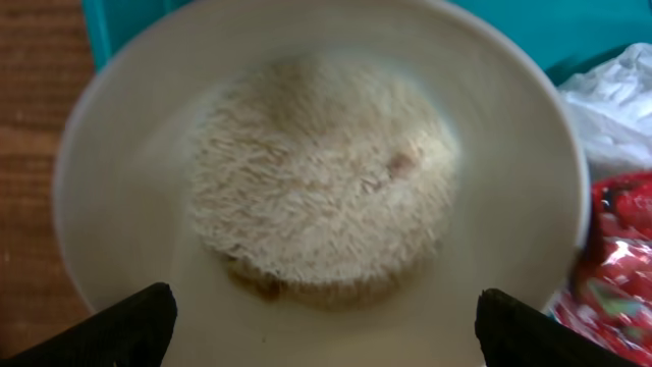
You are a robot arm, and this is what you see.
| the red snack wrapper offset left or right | Right by 75 millimetres |
